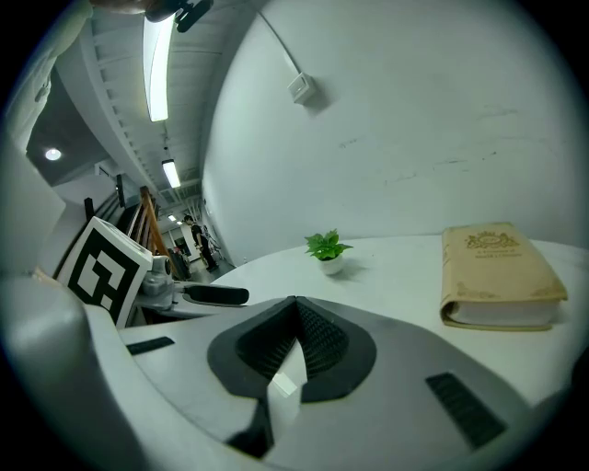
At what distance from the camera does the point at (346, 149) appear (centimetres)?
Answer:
39.8cm
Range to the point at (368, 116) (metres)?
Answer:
0.305m
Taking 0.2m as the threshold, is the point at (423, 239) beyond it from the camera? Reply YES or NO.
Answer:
YES
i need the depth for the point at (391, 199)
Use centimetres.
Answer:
35.7cm
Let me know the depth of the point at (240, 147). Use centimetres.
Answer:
90.5cm
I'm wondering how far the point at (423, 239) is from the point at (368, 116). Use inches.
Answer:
14.8in
